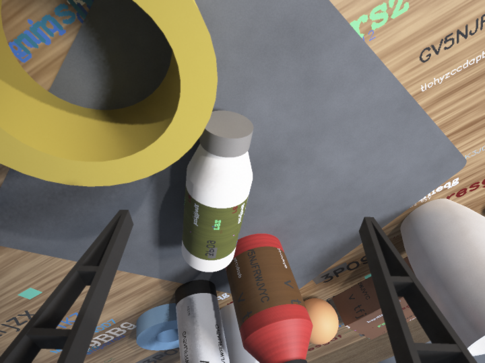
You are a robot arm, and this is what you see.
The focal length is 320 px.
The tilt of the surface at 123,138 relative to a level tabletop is 90 deg.
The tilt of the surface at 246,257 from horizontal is 90 deg.
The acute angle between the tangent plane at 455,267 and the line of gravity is 4 deg.
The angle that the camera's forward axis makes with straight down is 45 deg.
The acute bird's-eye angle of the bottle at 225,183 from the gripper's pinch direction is 80 deg.
